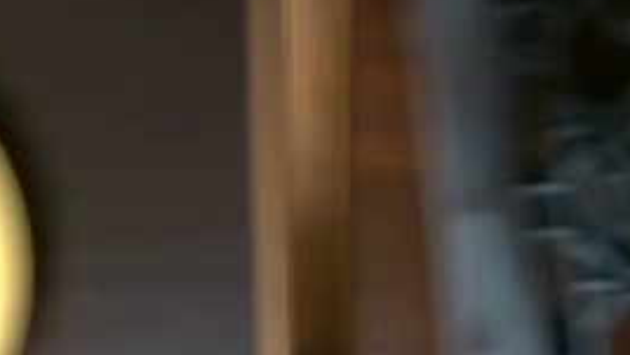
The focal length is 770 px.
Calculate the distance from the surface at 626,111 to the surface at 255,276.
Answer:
14.7 cm
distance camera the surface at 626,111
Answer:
27.4 cm
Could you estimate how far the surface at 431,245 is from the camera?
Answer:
28.3 cm
